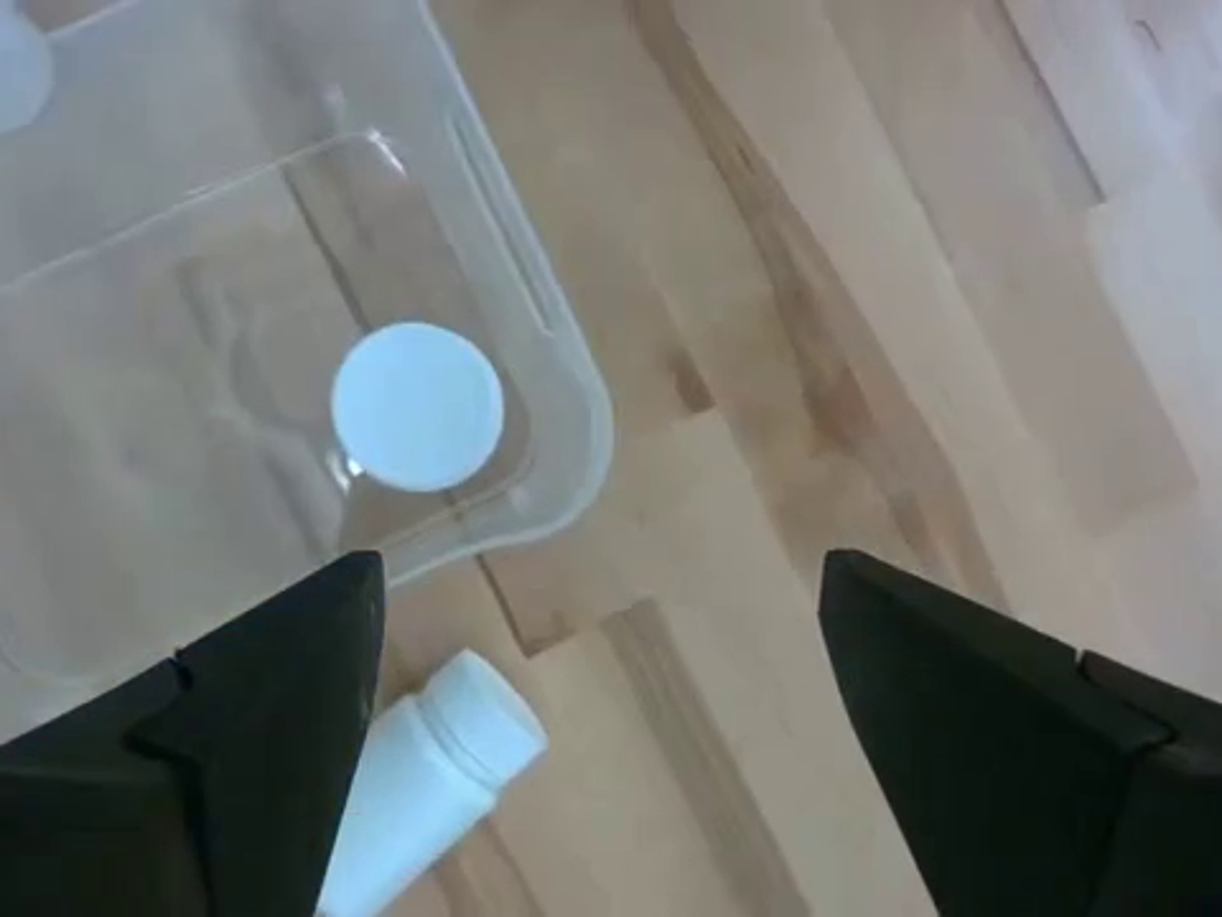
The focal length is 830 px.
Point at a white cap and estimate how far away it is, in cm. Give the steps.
Pixel: (416, 398)
Edges: (332, 407), (502, 407)
Size in the image = 502 - 332 = 170 px
Physical size ~ 3.7 cm
Distance from the camera = focal length * physical size / size in the image = 830 * 3.7 / 170 = 18.1 cm
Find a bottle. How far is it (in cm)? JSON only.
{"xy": [456, 739], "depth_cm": 21.8}
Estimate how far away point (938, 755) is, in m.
0.087
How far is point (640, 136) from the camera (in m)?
0.260
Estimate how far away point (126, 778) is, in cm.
5.3
